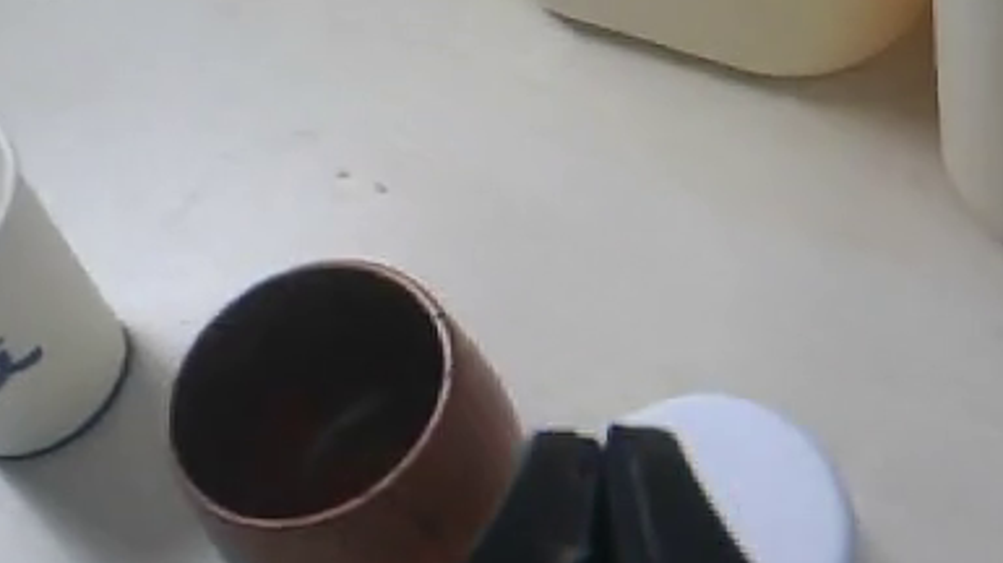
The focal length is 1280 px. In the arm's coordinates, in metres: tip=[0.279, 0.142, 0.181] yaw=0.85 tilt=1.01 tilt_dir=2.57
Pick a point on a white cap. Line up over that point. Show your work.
White cap: at (767, 478)
Spot straight below the gripper: below the picture
Gap right in the picture ~ 0.012 m
Gap up in the picture ~ 0.024 m
Picture right, in the arm's axes = (cos(yaw), sin(yaw)) = (cos(0.85), sin(0.85)) = (0.660, 0.751)
Picture up, in the arm's axes = (-sin(yaw), cos(yaw)) = (-0.751, 0.660)
Move = gap right * picture right + gap up * picture up = 0.012 * (0.660, 0.751) + 0.024 * (-0.751, 0.660) = (-0.010, 0.025) m
Target = tip + move = (0.279, 0.142) + (-0.010, 0.025) = (0.269, 0.167) m
Distance to move = sqrt((-0.010)**2 + 0.025**2) = 0.027 m
Lined up before moving (within 0.02 m)? 0.027 >= 0.02, so no
